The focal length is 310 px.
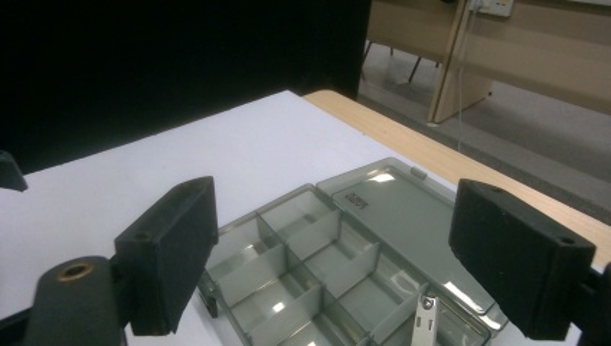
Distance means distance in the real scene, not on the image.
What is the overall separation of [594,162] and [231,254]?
73.65 inches

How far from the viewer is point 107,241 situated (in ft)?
1.032

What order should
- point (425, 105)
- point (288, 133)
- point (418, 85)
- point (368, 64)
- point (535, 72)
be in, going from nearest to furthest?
1. point (288, 133)
2. point (535, 72)
3. point (425, 105)
4. point (418, 85)
5. point (368, 64)

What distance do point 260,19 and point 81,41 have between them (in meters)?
0.458

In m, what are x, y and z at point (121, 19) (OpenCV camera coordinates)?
(-0.387, -0.325, 0.657)

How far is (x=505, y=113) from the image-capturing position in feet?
6.054

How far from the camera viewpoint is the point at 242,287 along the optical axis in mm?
255

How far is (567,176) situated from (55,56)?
1.860 meters

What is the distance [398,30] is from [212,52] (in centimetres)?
124.6

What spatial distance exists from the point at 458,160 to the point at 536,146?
4.894 feet

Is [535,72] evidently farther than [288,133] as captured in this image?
Yes

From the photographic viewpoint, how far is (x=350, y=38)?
1.259 m

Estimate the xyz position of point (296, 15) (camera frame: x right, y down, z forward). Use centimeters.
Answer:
(-2.8, -50.1, 99.2)

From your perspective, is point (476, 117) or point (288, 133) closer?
point (288, 133)

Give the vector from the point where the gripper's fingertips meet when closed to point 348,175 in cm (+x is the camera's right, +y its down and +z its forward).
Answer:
(4.0, -0.4, 24.4)

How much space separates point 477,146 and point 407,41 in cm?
67.6

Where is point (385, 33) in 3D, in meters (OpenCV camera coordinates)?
(0.462, -0.797, 1.789)

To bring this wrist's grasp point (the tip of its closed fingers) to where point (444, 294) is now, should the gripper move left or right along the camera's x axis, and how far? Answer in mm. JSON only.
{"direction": "right", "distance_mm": 91}

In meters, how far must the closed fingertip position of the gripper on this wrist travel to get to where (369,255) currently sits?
0.166

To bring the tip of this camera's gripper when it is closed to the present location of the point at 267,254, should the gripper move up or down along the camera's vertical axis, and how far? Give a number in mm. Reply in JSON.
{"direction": "down", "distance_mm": 59}

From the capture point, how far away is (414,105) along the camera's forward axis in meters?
1.957

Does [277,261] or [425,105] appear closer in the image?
[277,261]

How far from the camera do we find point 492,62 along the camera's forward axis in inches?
55.47

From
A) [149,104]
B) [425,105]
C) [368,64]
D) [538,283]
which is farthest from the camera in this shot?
[368,64]

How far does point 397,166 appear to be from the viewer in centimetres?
39.1

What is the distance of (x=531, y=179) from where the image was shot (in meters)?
1.389

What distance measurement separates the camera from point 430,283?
0.228 metres
